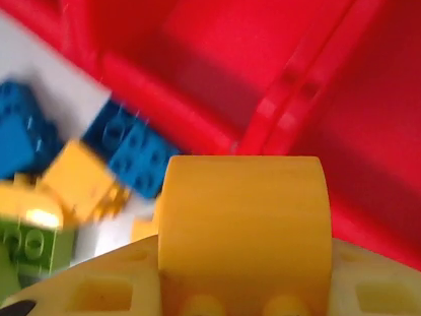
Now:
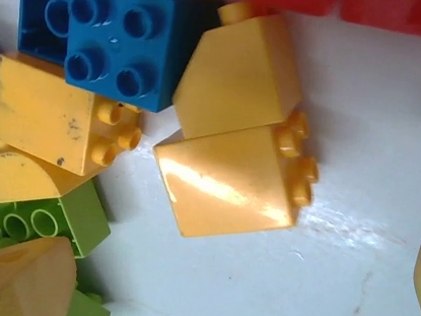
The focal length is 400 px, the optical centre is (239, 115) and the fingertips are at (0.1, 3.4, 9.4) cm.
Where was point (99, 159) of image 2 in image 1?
[97, 215]
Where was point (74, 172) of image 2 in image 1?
[81, 217]
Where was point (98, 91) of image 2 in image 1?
[123, 180]
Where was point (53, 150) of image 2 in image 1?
[74, 200]
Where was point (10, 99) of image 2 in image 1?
[64, 162]
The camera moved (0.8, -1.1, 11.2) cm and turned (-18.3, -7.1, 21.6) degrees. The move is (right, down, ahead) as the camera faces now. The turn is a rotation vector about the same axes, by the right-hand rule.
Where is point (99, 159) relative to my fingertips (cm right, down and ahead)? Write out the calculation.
Same point in image 1: (97, 215)
Lens distortion: small
Without the rotation = (97, 215) rotated by (18.3, 7.1, -21.6) degrees = (175, 120)
Parallax in x = 175 - 99 = 76 px
Pixels from centre = 175 - 239 = -64 px
Depth = (focal length × move right - pixels from centre × move ahead) / parallax = (400 × 0.8 - (-64) × 11.2) / 76 = (320 - (-716.8)) / 76 = 1036.8 / 76 = 13.6 cm
Right of the camera = (x - centre x) × depth / focal length = (99 - 239) × 13.6 / 400 = -4.8 cm
Down from the camera = (y - centre y) × depth / focal length = (159 - 115) × 13.6 / 400 = 1.5 cm
Offset = (right, down, depth) - fingertips = (-4.8, 1.5, 13.6) - (0.1, 3.4, 9.4) = (-4.9, -1.9, 4.2) cm
Between the fingers? no
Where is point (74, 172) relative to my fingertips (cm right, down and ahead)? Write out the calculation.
Same point in image 1: (81, 217)
Lens distortion: small
Without the rotation = (81, 217) rotated by (18.3, 7.1, -21.6) degrees = (162, 126)
Parallax in x = 162 - 74 = 88 px
Pixels from centre = 162 - 239 = -77 px
Depth = (focal length × move right - pixels from centre × move ahead) / parallax = (400 × 0.8 - (-77) × 11.2) / 88 = (320 - (-862.4)) / 88 = 1182.4 / 88 = 13.4 cm
Right of the camera = (x - centre x) × depth / focal length = (74 - 239) × 13.4 / 400 = -5.5 cm
Down from the camera = (y - centre y) × depth / focal length = (172 - 115) × 13.4 / 400 = 1.9 cm
Offset = (right, down, depth) - fingertips = (-5.5, 1.9, 13.4) - (0.1, 3.4, 9.4) = (-5.6, -1.5, 4.0) cm
Between the fingers? no
